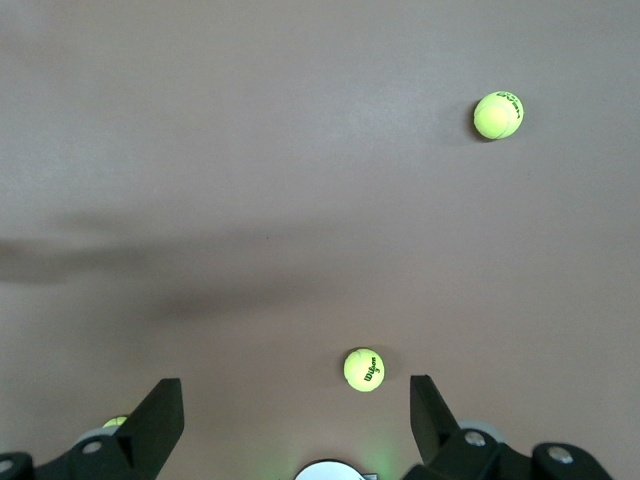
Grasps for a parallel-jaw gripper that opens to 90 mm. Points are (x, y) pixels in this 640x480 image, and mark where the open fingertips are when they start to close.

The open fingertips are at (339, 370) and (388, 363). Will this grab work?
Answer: Yes

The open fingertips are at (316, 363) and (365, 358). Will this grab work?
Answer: No

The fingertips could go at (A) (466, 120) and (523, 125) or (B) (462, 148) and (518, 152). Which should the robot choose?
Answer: A

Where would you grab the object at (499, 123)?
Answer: [[490, 86], [501, 145]]

